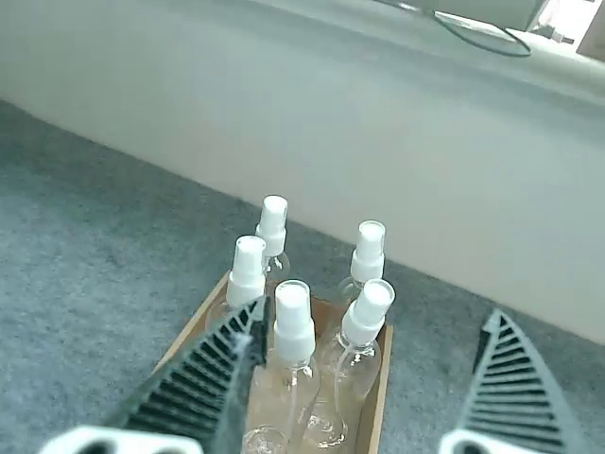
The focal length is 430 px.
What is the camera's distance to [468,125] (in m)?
0.432

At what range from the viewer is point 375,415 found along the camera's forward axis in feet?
0.952

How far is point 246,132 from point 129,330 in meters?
0.276

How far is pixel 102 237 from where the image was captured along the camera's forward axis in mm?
444

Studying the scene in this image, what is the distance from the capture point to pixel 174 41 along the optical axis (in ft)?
1.662

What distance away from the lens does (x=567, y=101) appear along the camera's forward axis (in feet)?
1.283

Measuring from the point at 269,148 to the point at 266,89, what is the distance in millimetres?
69

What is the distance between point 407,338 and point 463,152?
0.654 feet

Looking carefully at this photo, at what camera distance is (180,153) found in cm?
57.8

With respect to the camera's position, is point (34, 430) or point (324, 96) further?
point (324, 96)

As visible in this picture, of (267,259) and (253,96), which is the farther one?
(253,96)

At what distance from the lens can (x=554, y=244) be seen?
0.454m

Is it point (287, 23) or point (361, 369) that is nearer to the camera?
point (361, 369)

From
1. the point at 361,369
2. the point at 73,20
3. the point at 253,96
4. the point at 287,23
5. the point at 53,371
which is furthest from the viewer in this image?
the point at 73,20

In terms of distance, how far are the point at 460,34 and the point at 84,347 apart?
398 millimetres

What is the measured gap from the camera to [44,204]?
47.0 cm

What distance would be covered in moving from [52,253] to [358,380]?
1.049 ft

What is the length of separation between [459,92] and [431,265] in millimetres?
202

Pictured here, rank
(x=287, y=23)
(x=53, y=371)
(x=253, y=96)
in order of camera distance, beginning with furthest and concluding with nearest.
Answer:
(x=253, y=96) > (x=287, y=23) > (x=53, y=371)

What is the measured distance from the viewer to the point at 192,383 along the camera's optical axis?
9.0cm

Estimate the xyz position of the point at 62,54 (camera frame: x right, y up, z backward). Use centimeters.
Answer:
(-33.8, 23.4, -57.6)

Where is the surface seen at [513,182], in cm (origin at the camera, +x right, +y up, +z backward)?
(20.7, 4.7, -44.1)

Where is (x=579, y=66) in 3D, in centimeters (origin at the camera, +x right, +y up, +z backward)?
(22.5, 13.6, -35.9)
